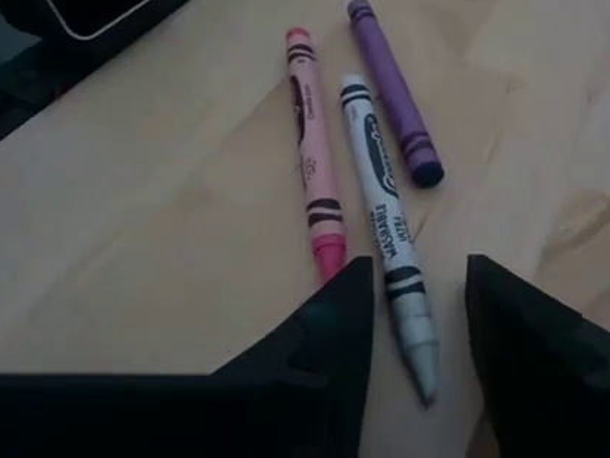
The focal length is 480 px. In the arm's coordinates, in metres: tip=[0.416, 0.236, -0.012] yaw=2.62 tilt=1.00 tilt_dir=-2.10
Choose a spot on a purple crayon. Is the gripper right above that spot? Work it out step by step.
Purple crayon: pixel (405, 119)
Spot straight below the gripper: (421, 277)
Gap right in the picture ≈ -0.003 m
Gap up in the picture ≈ 0.040 m
Picture right, in the arm's axes = (cos(yaw), sin(yaw)) = (cos(2.62), sin(2.62)) = (-0.867, 0.498)
Picture up, in the arm's axes = (-sin(yaw), cos(yaw)) = (-0.498, -0.867)
Move = gap right × picture right + gap up × picture up = -0.003 × (-0.867, 0.498) + 0.040 × (-0.498, -0.867) = (-0.017, -0.036) m
Goal = tip + move = (0.416, 0.236) + (-0.017, -0.036) = (0.399, 0.200) m
Length of the move = √((-0.017)² + (-0.036)²) = 0.040 m
Lined up (within 0.02 m)? 0.040 ≥ 0.02, so no
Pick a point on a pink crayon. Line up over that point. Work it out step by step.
Pink crayon: pixel (323, 207)
Spot straight below the gripper: (421, 277)
Gap right in the picture ≈ -0.022 m
Gap up in the picture ≈ 0.013 m
Picture right, in the arm's axes = (cos(yaw), sin(yaw)) = (cos(2.62), sin(2.62)) = (-0.867, 0.498)
Picture up, in the arm's axes = (-sin(yaw), cos(yaw)) = (-0.498, -0.867)
Move = gap right × picture right + gap up × picture up = -0.022 × (-0.867, 0.498) + 0.013 × (-0.498, -0.867) = (0.013, -0.022) m
Goal = tip + move = (0.416, 0.236) + (0.013, -0.022) = (0.429, 0.214) m
Length of the move = √(0.013² + (-0.022)²) = 0.026 m
Already lined up (within 0.02 m)? 0.026 ≥ 0.02, so no
